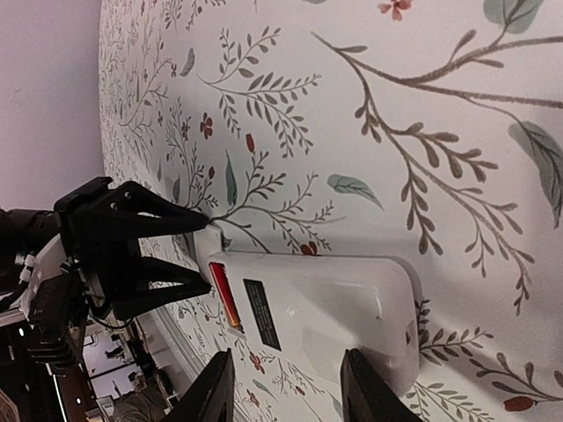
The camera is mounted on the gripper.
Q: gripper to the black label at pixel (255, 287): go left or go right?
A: left
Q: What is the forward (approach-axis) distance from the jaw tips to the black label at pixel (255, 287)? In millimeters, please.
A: about 46 mm
